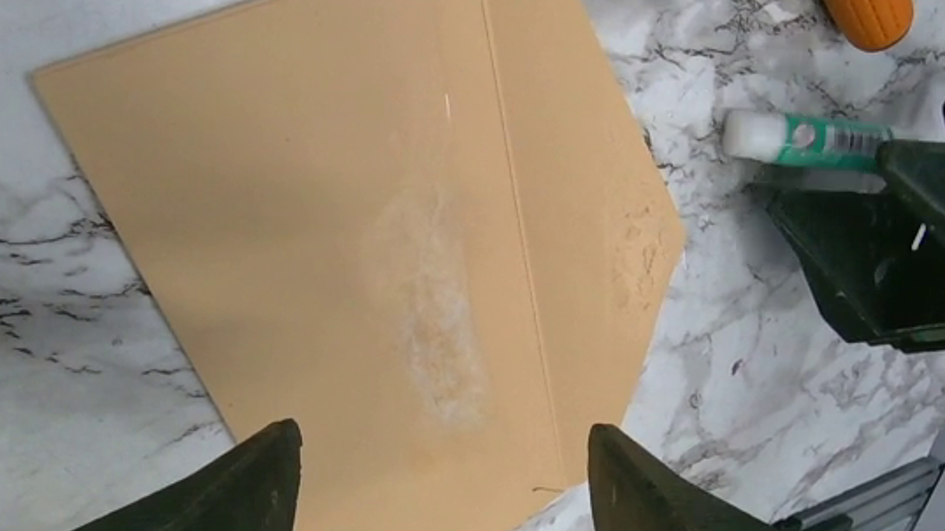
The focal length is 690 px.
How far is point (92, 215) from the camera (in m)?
0.152
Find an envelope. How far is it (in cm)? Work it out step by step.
Location: (382, 273)
Endpoints: (190, 361), (630, 108)
Span in pixels = √((630 - 190)² + (361 - 108)²) = 508 px
Real span ≈ 15.6 cm
Depth = focal length × real span / span in pixels = 690 × 15.6 / 508 = 21.2 cm
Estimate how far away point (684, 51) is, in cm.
24.3
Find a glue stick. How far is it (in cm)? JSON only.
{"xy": [803, 136], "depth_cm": 27.6}
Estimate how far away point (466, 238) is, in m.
0.217
